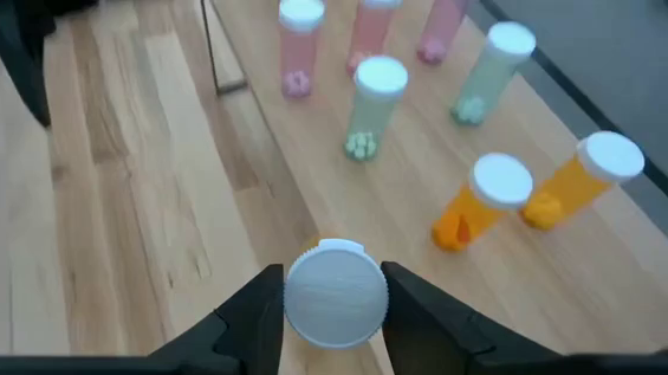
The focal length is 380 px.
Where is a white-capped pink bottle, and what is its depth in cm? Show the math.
Location: (296, 31)
Edges: (280, 49), (316, 49)
Apparent size = 316 − 280 = 36 px
True size ≈ 2.2 cm
Depth = focal length × true size / apparent size = 380 × 2.2 / 36 = 23.2 cm
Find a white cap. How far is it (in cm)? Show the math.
Location: (611, 157)
Edges: (595, 133), (626, 180)
Apparent size = √((626 − 595)² + (180 − 133)²) = 56 px
True size ≈ 2.6 cm
Depth = focal length × true size / apparent size = 380 × 2.6 / 56 = 17.6 cm
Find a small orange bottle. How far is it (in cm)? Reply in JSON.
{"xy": [495, 193], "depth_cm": 16.5}
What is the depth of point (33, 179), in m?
0.403
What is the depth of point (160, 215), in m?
0.387
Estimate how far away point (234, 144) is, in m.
0.432
